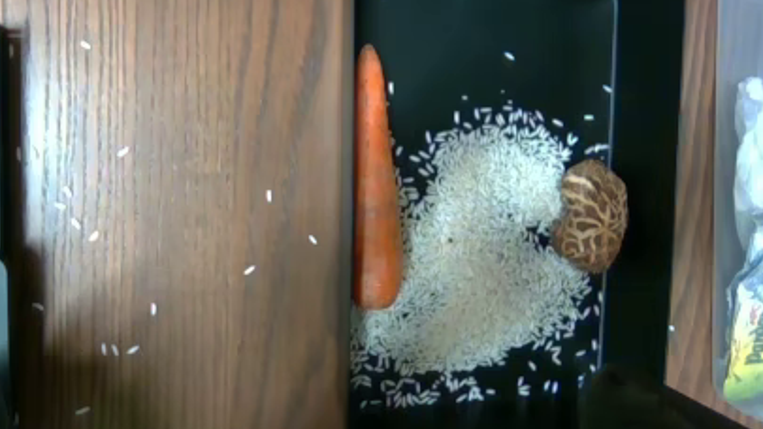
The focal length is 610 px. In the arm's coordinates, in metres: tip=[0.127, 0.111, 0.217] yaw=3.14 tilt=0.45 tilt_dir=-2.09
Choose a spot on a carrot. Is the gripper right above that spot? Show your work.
Carrot: pixel (379, 236)
Going straight down, the gripper lands at: (191, 218)
Error right in the image ≈ 0.092 m
Error up in the image ≈ -0.007 m
Image right, in the arm's axes = (cos(yaw), sin(yaw)) = (cos(3.14), sin(3.14)) = (-1.000, 0.002)
Image up, in the arm's axes = (-sin(yaw), cos(yaw)) = (-0.002, -1.000)
Move = error right * image right + error up * image up = 0.092 * (-1.000, 0.002) + (-0.007) * (-0.002, -1.000) = (-0.092, 0.007) m
New position = tip + move = (0.127, 0.111) + (-0.092, 0.007) = (0.035, 0.118) m
Length of the move = sqrt((-0.092)^2 + 0.007^2) = 0.092 m
Lined up (within 0.02 m)? 0.092 >= 0.02, so no
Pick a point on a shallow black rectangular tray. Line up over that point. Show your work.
Shallow black rectangular tray: pixel (584, 15)
Going straight down, the gripper lands at: (191, 218)
Error right in the image ≈ 0.224 m
Error up in the image ≈ 0.114 m
Image right, in the arm's axes = (cos(yaw), sin(yaw)) = (cos(3.14), sin(3.14)) = (-1.000, 0.002)
Image up, in the arm's axes = (-sin(yaw), cos(yaw)) = (-0.002, -1.000)
Move = error right * image right + error up * image up = 0.224 * (-1.000, 0.002) + 0.114 * (-0.002, -1.000) = (-0.224, -0.114) m
New position = tip + move = (0.127, 0.111) + (-0.224, -0.114) = (-0.097, -0.003) m
Length of the move = sqrt((-0.224)^2 + (-0.114)^2) = 0.251 m
Lined up already (within 0.02 m)? 0.251 >= 0.02, so no
